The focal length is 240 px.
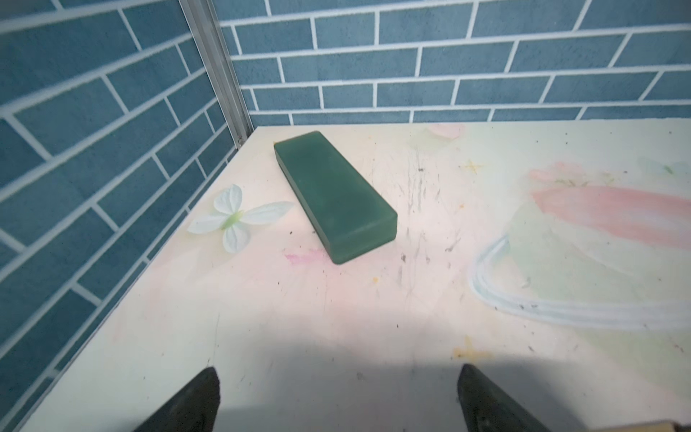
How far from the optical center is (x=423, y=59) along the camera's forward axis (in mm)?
362

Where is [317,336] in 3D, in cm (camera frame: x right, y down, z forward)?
(-1.3, 7.0, 18.1)

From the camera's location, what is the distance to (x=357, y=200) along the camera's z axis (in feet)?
0.764

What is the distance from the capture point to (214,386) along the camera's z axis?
87mm

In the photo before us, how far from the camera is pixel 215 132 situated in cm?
41.8

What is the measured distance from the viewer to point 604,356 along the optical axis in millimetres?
155

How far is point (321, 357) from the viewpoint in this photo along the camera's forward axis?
17.1cm

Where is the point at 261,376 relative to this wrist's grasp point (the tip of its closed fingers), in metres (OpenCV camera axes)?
(-0.050, 0.039, 0.072)

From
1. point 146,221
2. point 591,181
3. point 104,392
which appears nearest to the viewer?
point 104,392

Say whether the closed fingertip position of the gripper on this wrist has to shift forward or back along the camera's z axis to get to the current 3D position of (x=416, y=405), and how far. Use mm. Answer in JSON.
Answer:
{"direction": "forward", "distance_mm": 53}

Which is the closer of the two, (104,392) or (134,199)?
(104,392)

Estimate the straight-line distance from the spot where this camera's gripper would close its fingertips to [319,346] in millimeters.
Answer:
86

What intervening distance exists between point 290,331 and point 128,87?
31.6 centimetres

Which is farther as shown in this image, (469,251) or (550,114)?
(550,114)

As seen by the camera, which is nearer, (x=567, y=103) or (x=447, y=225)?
(x=447, y=225)

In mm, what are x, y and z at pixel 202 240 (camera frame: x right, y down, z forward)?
(-143, 4, 259)

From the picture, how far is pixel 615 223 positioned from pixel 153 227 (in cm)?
50.3

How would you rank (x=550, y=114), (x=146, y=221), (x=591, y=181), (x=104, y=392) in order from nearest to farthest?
(x=104, y=392) < (x=591, y=181) < (x=146, y=221) < (x=550, y=114)

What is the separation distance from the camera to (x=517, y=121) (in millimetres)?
393

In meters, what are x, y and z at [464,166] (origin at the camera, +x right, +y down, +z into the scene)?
(0.161, -0.081, 0.301)

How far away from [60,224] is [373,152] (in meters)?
0.343

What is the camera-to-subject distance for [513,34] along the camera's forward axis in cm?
32.5

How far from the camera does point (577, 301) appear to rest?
0.588 ft

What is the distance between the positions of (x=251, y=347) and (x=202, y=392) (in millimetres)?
105

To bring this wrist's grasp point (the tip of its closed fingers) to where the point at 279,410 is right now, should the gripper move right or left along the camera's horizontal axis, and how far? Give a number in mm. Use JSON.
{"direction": "left", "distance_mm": 35}

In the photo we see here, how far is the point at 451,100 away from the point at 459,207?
0.760 feet

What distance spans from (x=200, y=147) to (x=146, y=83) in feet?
0.335
